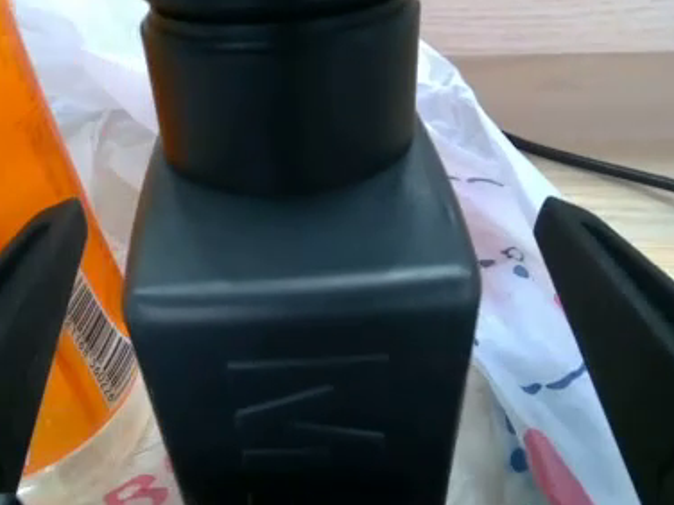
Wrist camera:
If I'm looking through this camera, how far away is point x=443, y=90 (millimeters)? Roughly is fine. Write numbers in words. One hundred sixty-three millimetres
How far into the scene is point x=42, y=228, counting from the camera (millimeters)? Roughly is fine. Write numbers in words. One hundred four millimetres
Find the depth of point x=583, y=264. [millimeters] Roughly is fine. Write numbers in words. One hundred thirteen millimetres
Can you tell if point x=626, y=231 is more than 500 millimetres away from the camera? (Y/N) N
